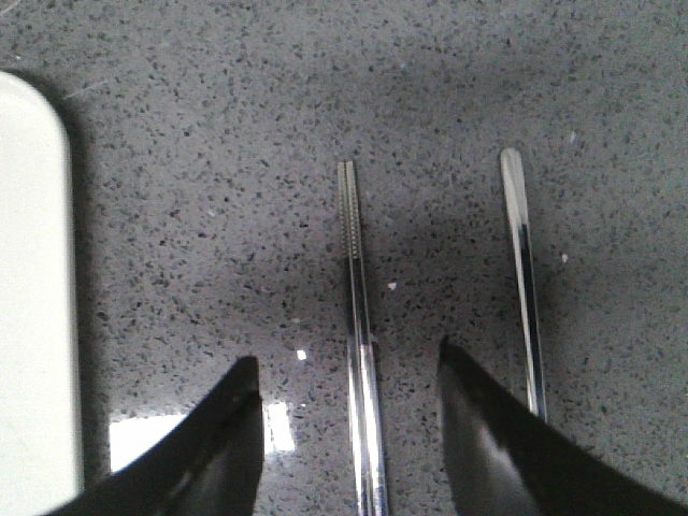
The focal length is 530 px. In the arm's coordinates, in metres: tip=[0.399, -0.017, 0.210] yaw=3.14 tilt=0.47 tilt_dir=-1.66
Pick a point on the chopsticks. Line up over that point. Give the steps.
Chopsticks: at (361, 355)
Going straight down, the gripper lands at: (343, 350)
Gap right in the picture ≈ 0.007 m
Gap up in the picture ≈ -0.002 m
Picture right, in the arm's axes = (cos(yaw), sin(yaw)) = (cos(3.14), sin(3.14)) = (-1.000, 0.002)
Picture up, in the arm's axes = (-sin(yaw), cos(yaw)) = (-0.002, -1.000)
Move = gap right * picture right + gap up * picture up = 0.007 * (-1.000, 0.002) + (-0.002) * (-0.002, -1.000) = (-0.007, 0.002) m
Goal = tip + move = (0.399, -0.017) + (-0.007, 0.002) = (0.392, -0.015) m
Length of the move = sqrt((-0.007)^2 + 0.002^2) = 0.007 m
Lined up to begin with (within 0.02 m)? 0.007 < 0.02, so yes
